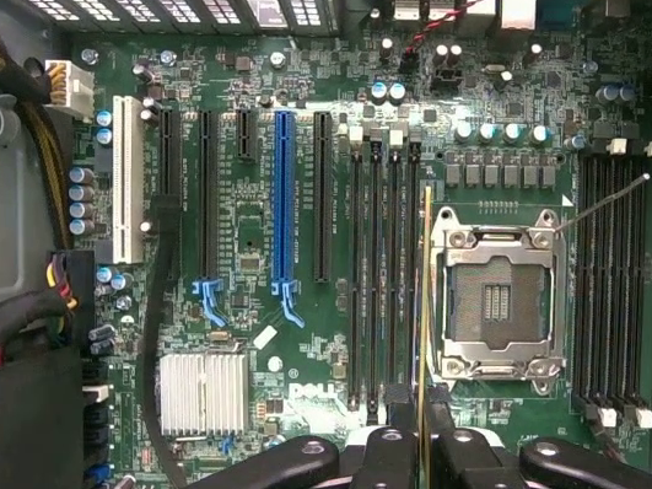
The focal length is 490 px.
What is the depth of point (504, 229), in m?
0.261
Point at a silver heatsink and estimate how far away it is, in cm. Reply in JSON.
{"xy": [203, 387], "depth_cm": 25.9}
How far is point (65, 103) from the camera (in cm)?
23.5
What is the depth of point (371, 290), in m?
0.263
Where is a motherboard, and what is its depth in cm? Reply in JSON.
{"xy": [301, 151], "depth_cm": 26.2}
